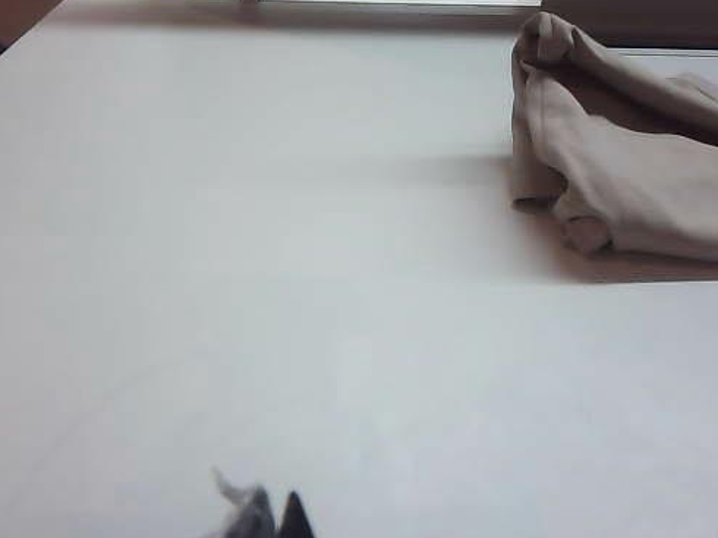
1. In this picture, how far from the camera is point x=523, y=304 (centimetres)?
33.4
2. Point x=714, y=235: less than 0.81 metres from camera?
Yes.
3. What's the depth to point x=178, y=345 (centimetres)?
30.4
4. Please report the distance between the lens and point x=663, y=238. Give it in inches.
13.8
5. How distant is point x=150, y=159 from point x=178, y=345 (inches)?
7.4
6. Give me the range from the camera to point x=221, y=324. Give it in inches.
12.4
